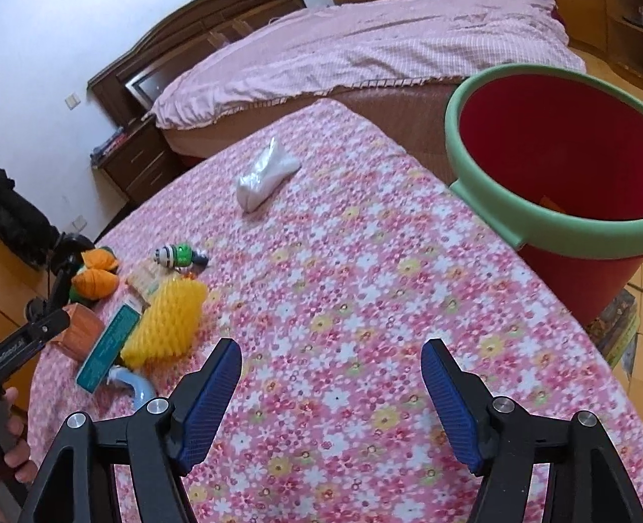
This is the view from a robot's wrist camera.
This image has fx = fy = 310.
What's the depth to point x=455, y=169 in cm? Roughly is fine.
22 centimetres
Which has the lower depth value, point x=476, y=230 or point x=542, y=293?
point x=542, y=293
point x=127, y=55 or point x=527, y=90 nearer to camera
point x=527, y=90
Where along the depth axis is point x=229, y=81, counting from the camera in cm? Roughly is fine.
111 centimetres
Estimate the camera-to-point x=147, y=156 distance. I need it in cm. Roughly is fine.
153 centimetres
